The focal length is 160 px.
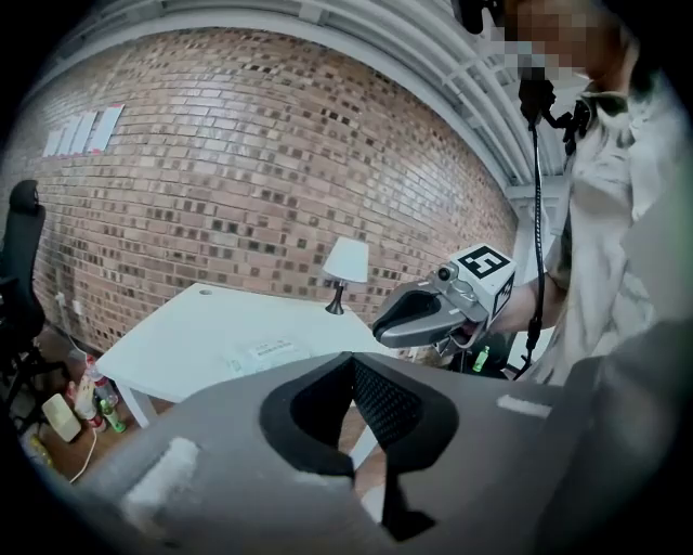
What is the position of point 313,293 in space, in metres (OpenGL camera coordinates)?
(-0.178, -0.108, -0.832)

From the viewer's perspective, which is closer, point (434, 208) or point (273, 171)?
point (273, 171)

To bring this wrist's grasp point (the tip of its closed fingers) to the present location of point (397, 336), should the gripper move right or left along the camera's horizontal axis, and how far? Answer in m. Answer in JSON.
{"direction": "right", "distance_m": 0.045}

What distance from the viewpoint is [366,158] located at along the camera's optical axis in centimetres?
78.4

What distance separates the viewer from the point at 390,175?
2.818 ft

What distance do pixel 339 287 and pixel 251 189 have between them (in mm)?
606

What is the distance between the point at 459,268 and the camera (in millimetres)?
189

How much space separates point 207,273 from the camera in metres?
0.61

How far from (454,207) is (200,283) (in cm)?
170.9

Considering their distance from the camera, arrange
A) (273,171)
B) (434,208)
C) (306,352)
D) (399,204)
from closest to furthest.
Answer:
(306,352)
(273,171)
(399,204)
(434,208)

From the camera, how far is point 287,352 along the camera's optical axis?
31.3 centimetres

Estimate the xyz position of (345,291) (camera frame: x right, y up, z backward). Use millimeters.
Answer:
(-10, -104, -902)

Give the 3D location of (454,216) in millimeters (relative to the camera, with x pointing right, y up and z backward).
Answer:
(852, 450, -1139)

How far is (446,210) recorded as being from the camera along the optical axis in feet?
3.58

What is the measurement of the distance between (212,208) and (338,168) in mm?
620

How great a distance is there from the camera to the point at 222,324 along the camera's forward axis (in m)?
0.42

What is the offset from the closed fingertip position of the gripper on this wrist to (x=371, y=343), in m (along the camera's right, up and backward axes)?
(0.081, -0.209, -0.465)

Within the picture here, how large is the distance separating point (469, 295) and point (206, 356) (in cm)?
51.4

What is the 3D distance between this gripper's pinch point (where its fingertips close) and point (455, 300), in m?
0.14

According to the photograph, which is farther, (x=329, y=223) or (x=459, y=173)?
(x=459, y=173)

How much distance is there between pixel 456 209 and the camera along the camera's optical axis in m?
1.14

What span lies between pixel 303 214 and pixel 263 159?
0.32 metres

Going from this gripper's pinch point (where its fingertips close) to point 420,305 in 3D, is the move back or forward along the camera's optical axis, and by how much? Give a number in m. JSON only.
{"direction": "forward", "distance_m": 0.110}

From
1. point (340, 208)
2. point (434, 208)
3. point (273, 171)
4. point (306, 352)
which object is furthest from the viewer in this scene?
point (434, 208)

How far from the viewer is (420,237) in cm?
103.6

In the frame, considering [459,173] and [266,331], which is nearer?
[266,331]

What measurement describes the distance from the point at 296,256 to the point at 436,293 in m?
0.68
